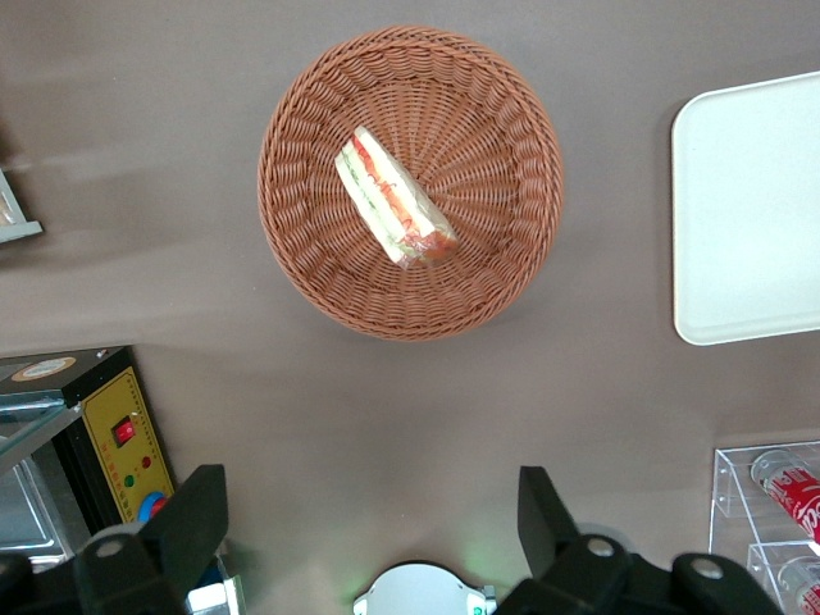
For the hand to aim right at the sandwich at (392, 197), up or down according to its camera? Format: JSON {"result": "up"}
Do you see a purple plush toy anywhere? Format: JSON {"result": false}
